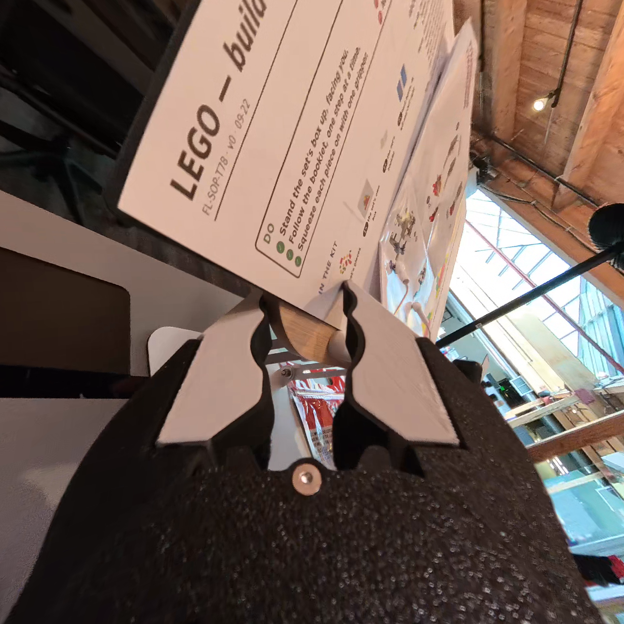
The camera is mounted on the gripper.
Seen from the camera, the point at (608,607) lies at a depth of 99.0 inches.
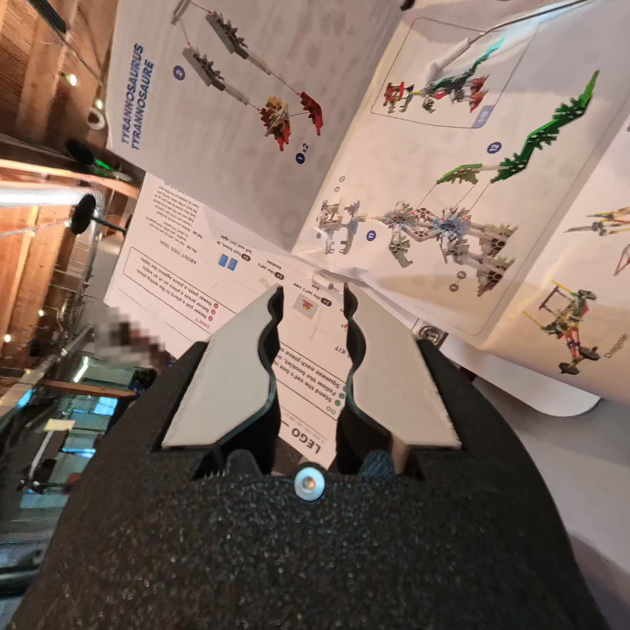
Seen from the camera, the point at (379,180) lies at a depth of 7.3 inches.
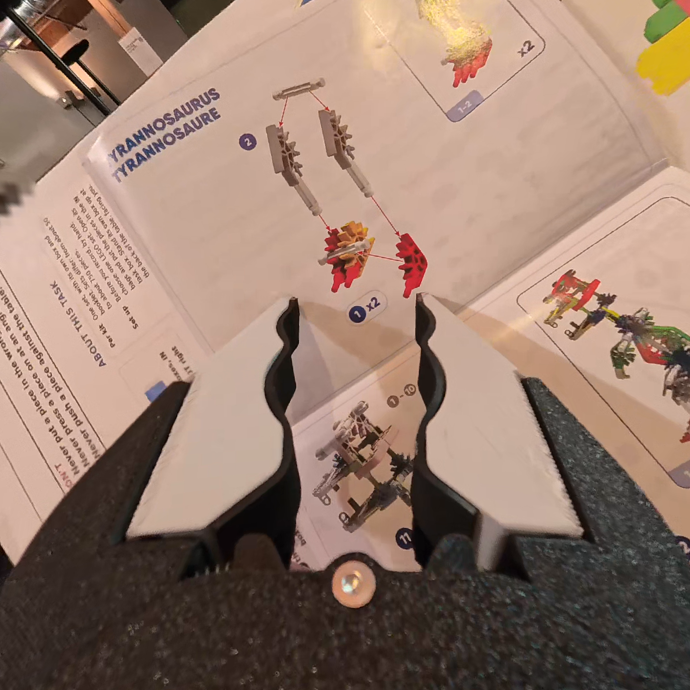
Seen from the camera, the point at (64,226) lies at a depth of 7.3 inches.
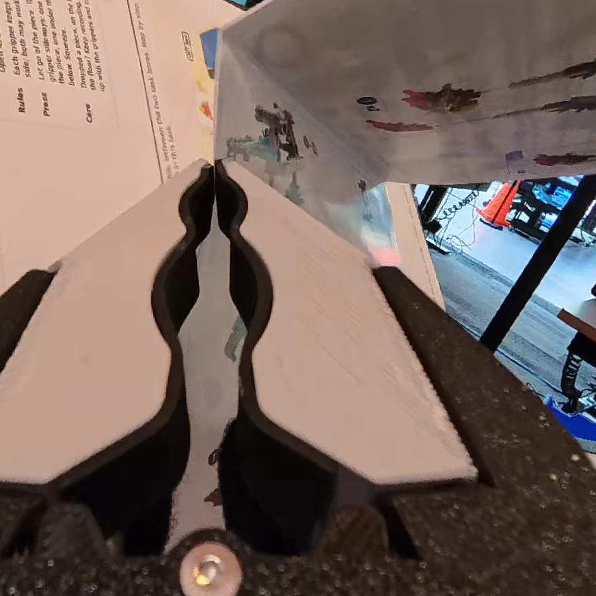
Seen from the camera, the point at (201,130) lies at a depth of 10.1 inches.
